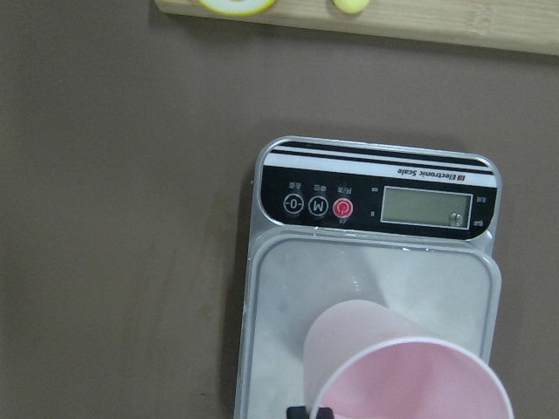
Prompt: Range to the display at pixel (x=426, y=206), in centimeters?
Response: 24.1 cm.

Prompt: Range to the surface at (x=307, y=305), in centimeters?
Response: 22.6 cm.

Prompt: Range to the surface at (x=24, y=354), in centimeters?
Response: 25.8 cm.

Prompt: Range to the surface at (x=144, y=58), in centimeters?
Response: 24.1 cm.

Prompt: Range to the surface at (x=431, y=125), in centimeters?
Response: 25.8 cm.

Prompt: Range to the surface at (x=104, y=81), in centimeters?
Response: 24.1 cm.

